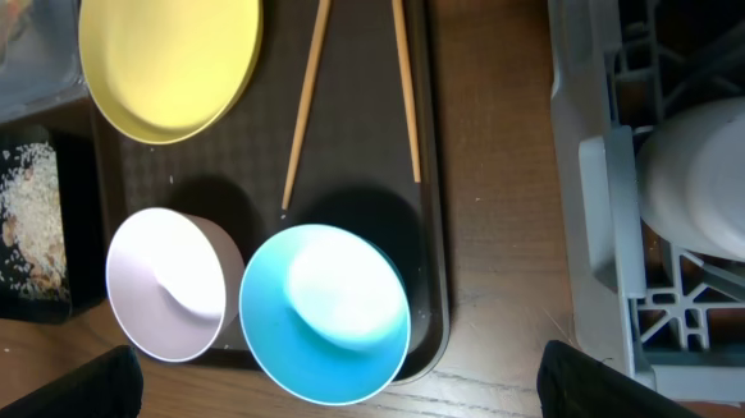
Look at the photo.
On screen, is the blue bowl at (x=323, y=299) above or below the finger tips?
Above.

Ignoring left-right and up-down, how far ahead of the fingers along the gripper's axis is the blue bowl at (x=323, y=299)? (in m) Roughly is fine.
Roughly 0.19m.

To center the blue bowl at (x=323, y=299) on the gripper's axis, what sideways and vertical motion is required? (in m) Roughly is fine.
Left 0.01m, down 0.11m.

